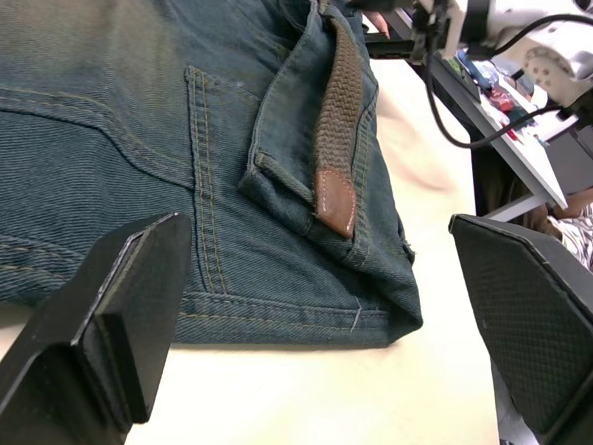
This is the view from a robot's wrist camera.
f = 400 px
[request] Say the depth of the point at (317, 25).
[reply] About 27.7 cm.
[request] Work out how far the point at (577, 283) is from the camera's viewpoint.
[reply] About 6.3 cm.
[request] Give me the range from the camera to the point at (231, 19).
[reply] About 26.8 cm.
